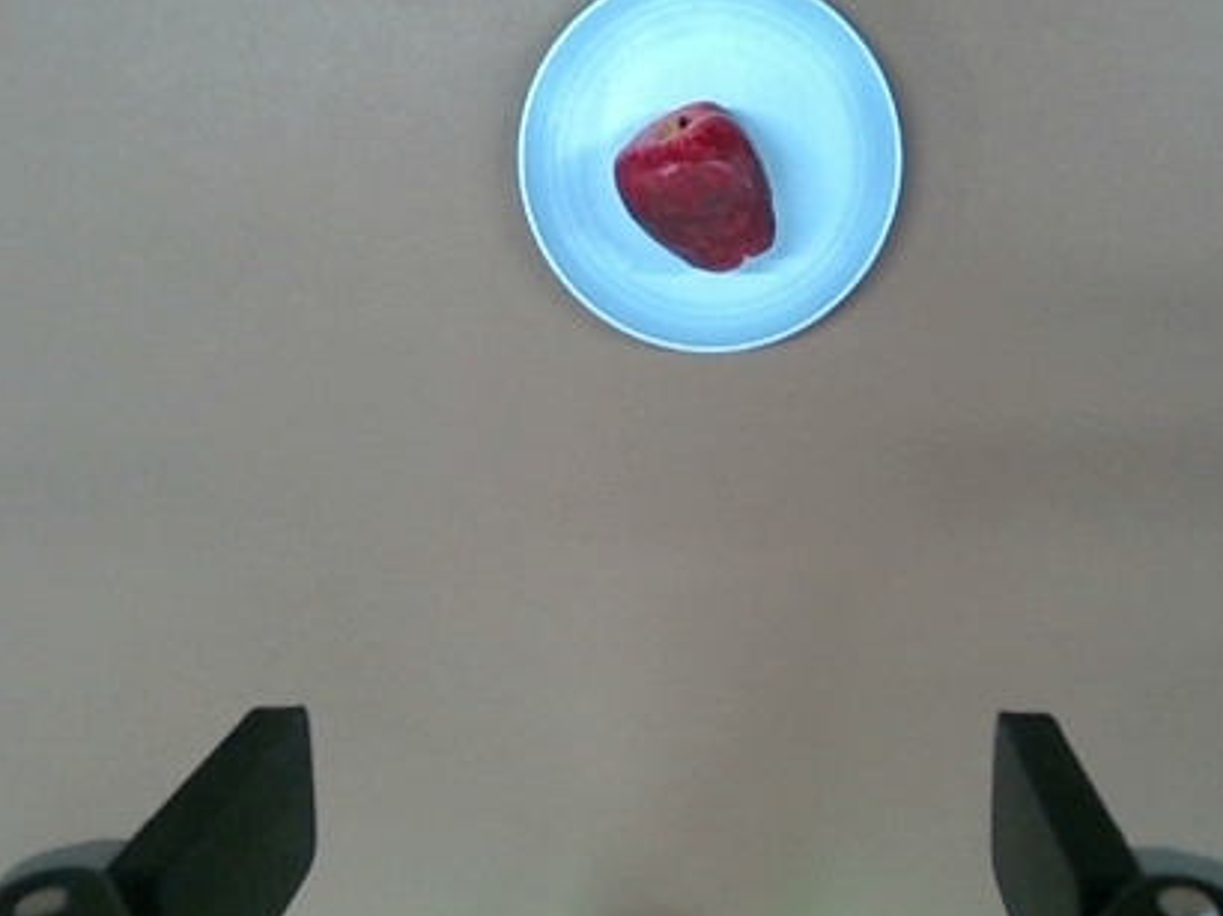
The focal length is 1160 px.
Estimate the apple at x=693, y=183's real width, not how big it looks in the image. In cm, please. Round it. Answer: My estimate is 7 cm.
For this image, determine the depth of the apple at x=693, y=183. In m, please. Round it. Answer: Roughly 0.55 m.
